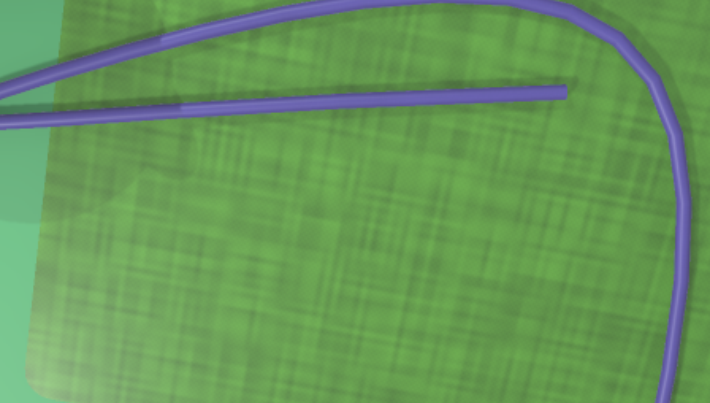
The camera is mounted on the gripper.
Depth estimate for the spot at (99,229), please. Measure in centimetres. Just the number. 32.8
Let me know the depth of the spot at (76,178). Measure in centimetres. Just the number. 32.5
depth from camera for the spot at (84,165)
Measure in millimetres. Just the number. 324
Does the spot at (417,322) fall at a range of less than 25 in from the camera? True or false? true
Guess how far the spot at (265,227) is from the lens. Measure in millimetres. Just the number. 327
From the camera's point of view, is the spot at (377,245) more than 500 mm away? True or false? false
